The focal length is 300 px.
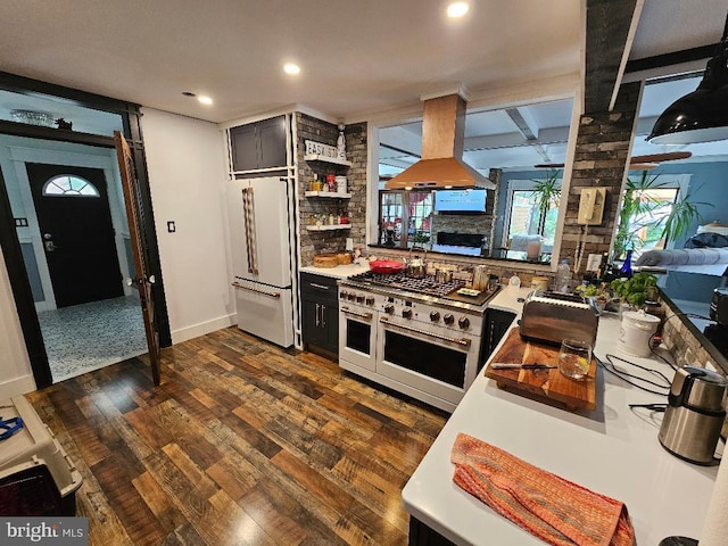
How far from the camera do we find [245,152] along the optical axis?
3410mm

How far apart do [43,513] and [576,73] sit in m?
3.92

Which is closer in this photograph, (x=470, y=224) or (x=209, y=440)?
(x=209, y=440)

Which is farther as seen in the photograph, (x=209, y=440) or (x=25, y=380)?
(x=25, y=380)

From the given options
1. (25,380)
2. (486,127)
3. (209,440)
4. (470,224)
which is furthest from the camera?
(470,224)

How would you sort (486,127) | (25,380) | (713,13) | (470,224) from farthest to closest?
(470,224), (486,127), (25,380), (713,13)

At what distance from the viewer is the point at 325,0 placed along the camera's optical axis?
142 centimetres

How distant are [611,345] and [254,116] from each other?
3576mm

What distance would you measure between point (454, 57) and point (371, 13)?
2.33 ft

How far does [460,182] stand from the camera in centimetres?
229

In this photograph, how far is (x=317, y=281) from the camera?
3.00m

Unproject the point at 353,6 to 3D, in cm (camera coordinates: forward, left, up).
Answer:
(146, 5, 129)

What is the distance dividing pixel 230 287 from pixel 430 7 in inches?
138

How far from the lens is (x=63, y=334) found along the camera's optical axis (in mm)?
3566

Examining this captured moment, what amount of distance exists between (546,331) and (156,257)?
11.7 feet

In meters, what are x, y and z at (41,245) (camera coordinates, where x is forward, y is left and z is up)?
(4.09, 4.38, 0.38)

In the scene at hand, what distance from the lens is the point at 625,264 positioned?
2.24m

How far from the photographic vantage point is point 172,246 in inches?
131

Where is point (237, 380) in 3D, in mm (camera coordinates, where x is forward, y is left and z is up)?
(2738, 1151, -976)

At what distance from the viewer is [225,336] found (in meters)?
3.66

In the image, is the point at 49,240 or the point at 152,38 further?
the point at 49,240

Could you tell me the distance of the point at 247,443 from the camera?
2041mm

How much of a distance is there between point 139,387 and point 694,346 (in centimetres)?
363
